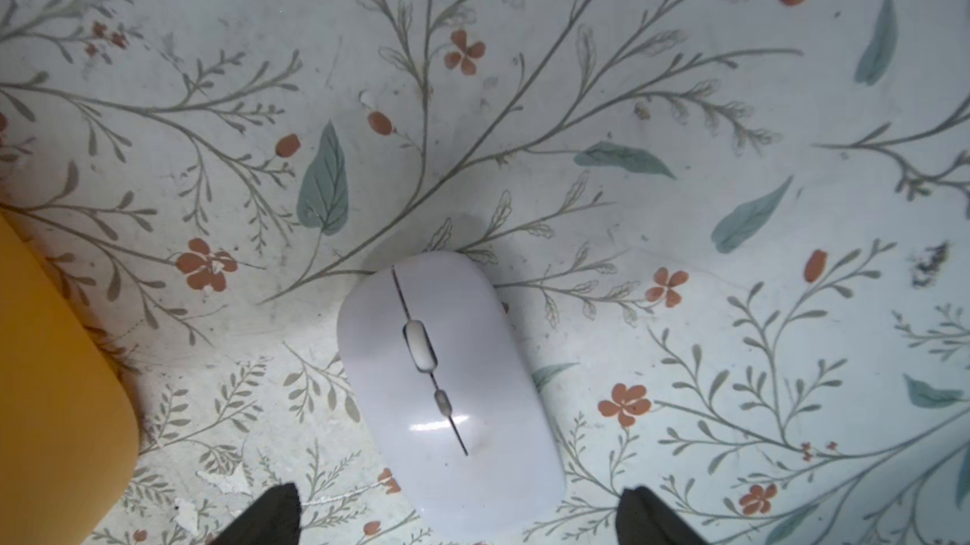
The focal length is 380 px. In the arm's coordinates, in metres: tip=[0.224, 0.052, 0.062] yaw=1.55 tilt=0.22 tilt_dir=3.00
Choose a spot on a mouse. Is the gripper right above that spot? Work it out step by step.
Mouse: at (451, 406)
Where the gripper would land: (463, 420)
Error right in the picture ≈ -0.004 m
Error up in the picture ≈ 0.005 m
Picture right, in the arm's axes = (cos(yaw), sin(yaw)) = (cos(1.55), sin(1.55)) = (0.021, 1.000)
Picture up, in the arm's axes = (-sin(yaw), cos(yaw)) = (-1.000, 0.021)
Move = error right × picture right + error up × picture up = -0.004 × (0.021, 1.000) + 0.005 × (-1.000, 0.021) = (-0.005, -0.004) m
Goal = tip + move = (0.224, 0.052) + (-0.005, -0.004) = (0.219, 0.048) m
Length of the move = √((-0.005)² + (-0.004)²) = 0.006 m
Lined up (within 0.02 m)? 0.006 < 0.02, so yes
